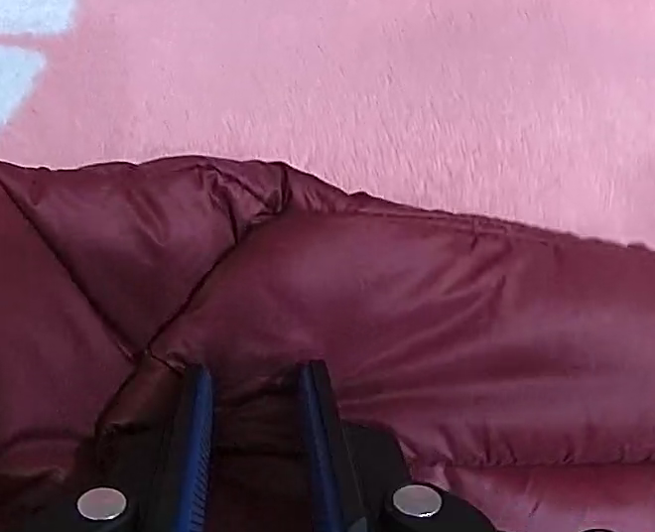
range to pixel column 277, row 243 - 12 cm
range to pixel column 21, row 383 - 10 cm
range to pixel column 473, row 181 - 15 cm
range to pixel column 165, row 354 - 11 cm
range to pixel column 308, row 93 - 16 cm
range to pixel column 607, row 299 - 13 cm
